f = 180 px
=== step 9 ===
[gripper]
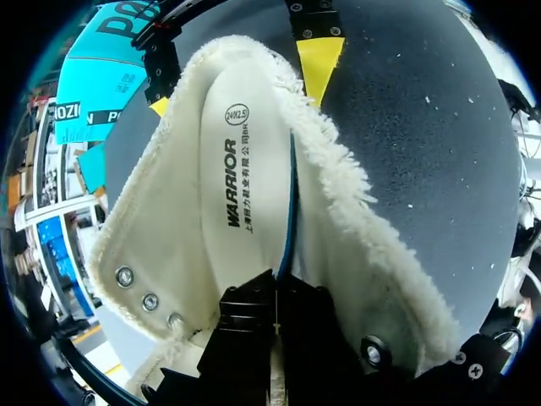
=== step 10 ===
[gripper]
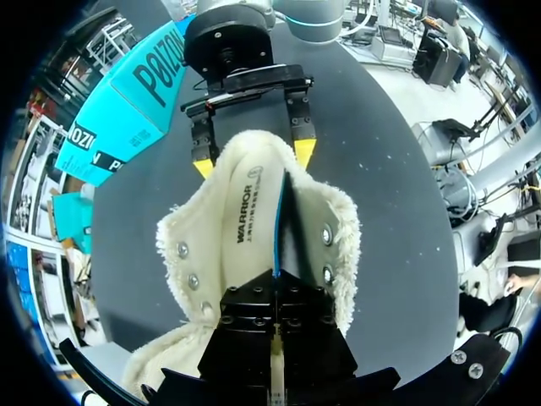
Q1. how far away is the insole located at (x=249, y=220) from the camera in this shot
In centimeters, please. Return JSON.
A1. {"answer_cm": 12.7}

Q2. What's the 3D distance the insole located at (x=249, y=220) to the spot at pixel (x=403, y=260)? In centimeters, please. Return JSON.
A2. {"answer_cm": 15.8}

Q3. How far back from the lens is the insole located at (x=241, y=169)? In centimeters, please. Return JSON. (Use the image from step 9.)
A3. {"answer_cm": 8.7}

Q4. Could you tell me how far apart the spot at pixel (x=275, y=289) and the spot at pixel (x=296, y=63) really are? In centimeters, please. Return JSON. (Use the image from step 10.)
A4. {"answer_cm": 34.5}

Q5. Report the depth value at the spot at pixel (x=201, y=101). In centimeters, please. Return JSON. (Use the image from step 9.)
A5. {"answer_cm": 8.1}

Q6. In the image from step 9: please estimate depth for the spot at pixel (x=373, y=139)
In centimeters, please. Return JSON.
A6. {"answer_cm": 8.3}

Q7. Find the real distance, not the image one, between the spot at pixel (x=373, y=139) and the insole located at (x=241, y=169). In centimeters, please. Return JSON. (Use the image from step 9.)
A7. {"answer_cm": 7.4}

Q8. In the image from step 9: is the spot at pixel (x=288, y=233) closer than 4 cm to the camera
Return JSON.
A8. {"answer": false}

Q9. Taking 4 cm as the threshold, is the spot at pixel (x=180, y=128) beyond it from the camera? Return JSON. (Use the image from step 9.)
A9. {"answer": true}

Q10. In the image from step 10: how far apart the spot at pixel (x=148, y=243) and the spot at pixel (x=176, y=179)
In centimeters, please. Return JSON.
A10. {"answer_cm": 10.2}

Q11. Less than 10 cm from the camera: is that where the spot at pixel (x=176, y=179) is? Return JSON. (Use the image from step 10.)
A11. {"answer": false}

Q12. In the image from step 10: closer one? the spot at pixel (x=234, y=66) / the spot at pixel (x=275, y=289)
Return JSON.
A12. {"answer": "spot at pixel (x=275, y=289)"}

